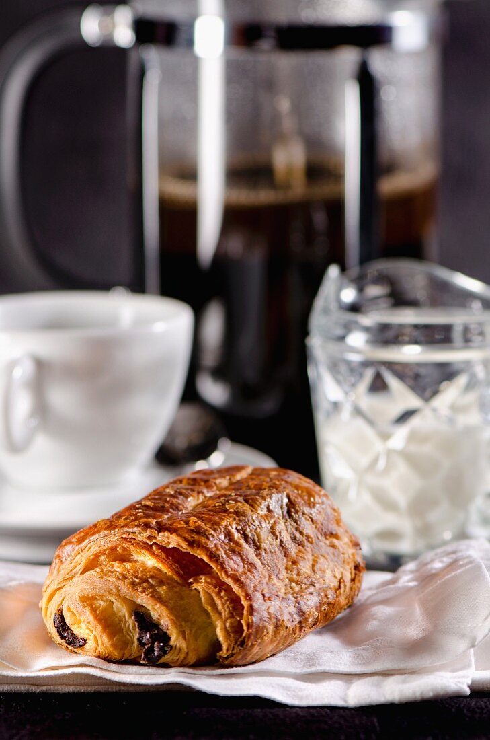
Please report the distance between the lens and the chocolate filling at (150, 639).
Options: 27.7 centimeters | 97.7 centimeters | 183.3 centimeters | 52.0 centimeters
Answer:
52.0 centimeters
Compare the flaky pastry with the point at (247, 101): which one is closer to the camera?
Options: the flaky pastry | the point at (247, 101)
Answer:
the flaky pastry
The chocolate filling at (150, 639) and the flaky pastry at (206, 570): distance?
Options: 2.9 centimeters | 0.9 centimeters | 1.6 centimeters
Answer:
2.9 centimeters
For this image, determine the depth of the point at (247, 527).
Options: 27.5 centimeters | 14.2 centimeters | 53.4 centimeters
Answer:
53.4 centimeters
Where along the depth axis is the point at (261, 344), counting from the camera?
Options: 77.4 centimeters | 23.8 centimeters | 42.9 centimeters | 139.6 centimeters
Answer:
77.4 centimeters
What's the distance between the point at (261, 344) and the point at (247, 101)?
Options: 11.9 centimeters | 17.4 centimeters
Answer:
11.9 centimeters
